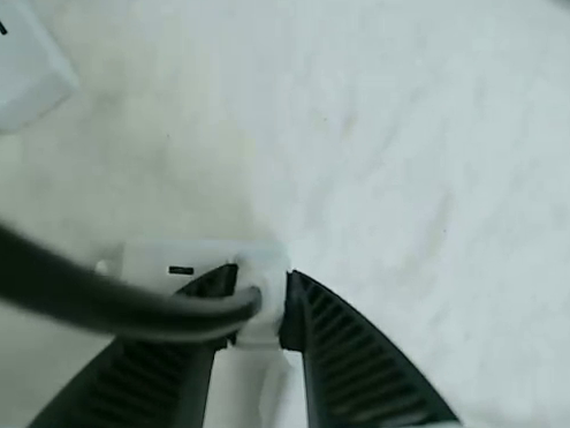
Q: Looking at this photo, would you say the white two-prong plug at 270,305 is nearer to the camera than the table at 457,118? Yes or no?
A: Yes
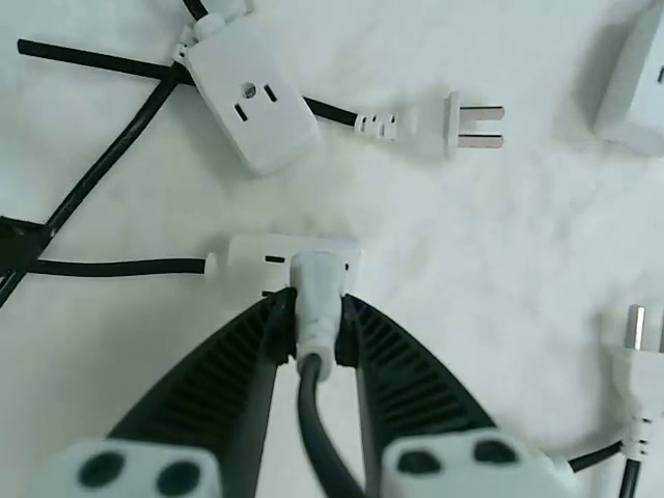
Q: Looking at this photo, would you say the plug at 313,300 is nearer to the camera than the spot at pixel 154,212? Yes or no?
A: Yes
